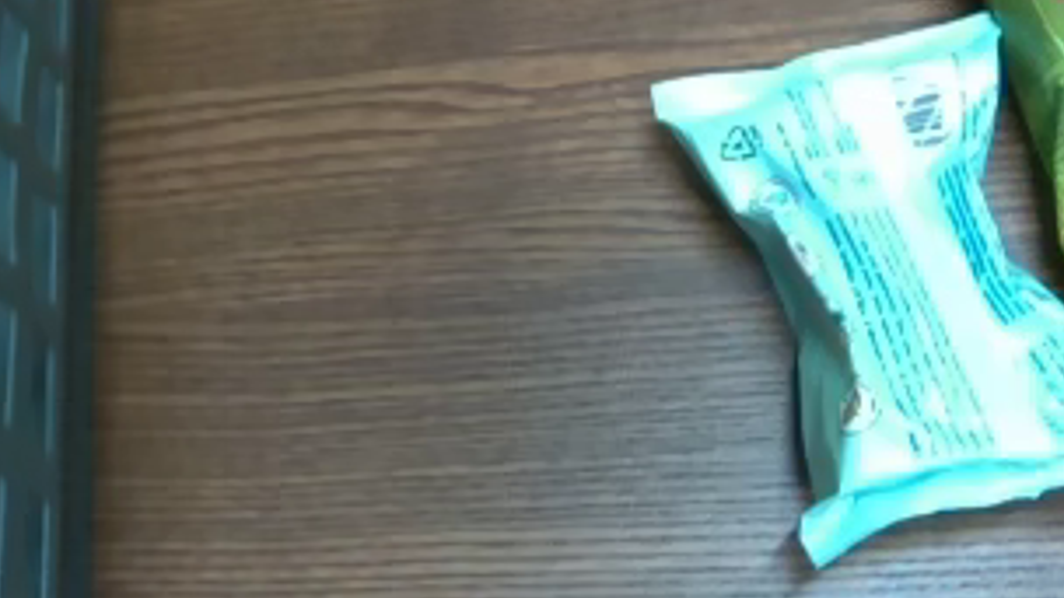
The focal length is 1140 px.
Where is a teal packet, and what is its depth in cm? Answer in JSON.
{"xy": [974, 407], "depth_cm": 23.7}
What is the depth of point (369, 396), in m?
0.30
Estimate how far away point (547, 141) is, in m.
0.32
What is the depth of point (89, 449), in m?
0.30
